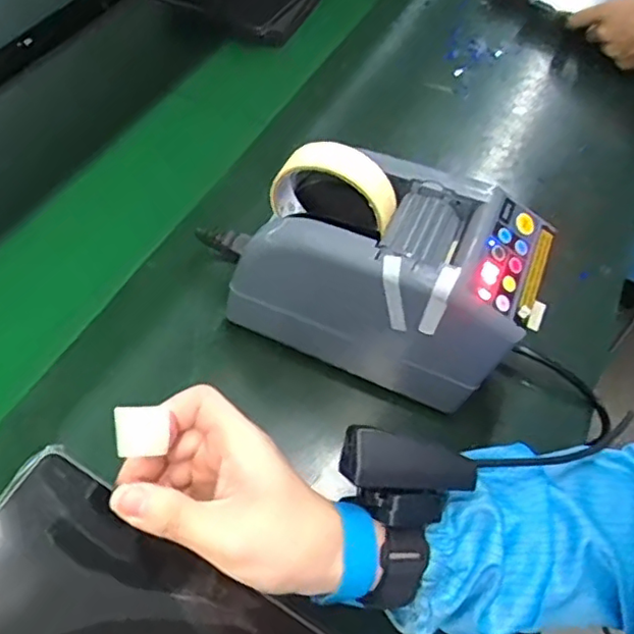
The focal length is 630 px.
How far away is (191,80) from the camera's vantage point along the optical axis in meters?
0.726

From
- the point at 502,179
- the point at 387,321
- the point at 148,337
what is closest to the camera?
the point at 387,321

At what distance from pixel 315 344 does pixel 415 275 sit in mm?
119

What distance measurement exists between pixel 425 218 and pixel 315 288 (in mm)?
90

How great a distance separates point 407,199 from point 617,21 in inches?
19.89

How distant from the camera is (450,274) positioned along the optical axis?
0.391 metres

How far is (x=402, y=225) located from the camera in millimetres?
423

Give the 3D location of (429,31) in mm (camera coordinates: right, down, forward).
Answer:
(151, -383, 845)

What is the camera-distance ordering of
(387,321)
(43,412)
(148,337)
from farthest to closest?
(148,337)
(43,412)
(387,321)

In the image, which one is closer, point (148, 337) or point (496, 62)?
point (148, 337)

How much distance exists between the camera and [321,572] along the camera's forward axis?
0.317 meters

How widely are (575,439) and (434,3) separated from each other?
0.655 metres

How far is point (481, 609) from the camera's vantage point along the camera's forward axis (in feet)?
1.131

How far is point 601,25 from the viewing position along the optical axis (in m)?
0.769

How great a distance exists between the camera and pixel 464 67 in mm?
792

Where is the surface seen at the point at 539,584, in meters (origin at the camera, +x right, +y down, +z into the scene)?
(0.122, 0.147, 0.346)

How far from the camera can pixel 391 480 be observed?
0.331m

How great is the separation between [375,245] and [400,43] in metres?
0.507

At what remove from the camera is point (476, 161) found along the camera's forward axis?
68.2 centimetres

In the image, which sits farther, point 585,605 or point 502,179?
point 502,179

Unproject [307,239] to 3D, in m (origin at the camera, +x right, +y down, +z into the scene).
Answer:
(-0.006, -0.051, 0.416)

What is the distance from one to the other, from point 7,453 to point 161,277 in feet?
0.601
